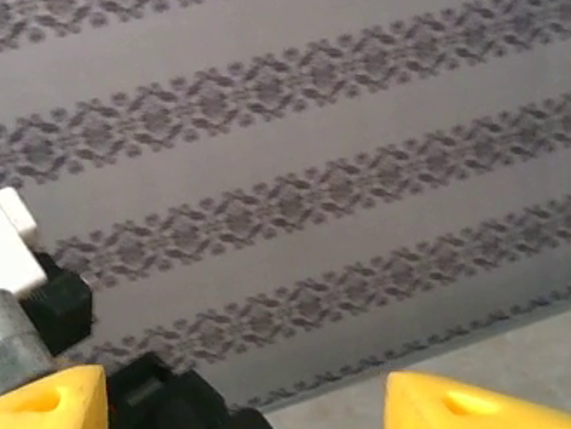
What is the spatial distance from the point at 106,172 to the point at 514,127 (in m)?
0.468

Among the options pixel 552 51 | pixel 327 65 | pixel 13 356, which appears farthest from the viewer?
pixel 552 51

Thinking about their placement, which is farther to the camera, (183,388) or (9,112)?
(9,112)

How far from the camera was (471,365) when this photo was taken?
78.4 cm

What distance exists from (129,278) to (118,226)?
6.2cm

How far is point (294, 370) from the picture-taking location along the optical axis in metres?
0.841

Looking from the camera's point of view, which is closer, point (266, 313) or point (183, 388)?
point (183, 388)

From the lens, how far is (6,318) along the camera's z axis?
14.2 centimetres

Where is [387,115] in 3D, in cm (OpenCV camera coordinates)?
(11.0, -10.9, 74.8)

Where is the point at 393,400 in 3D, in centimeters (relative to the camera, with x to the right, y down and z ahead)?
(1.2, 2.1, 8.3)

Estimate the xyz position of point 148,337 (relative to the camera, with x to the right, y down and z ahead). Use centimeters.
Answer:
(-15.2, 13.4, 75.8)

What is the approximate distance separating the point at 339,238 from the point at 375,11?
256mm

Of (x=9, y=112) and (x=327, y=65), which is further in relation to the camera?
(x=327, y=65)

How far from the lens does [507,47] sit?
0.763 meters

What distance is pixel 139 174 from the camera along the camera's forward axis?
0.683m

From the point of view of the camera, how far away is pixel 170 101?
2.177ft

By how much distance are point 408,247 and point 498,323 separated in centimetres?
17.6

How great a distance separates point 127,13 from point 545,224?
575mm

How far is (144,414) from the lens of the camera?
0.199 meters

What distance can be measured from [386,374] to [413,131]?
0.278 metres

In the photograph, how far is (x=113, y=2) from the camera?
0.608 meters

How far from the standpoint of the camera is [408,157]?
0.778 m

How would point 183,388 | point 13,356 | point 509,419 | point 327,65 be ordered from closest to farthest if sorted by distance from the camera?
point 509,419 < point 13,356 < point 183,388 < point 327,65
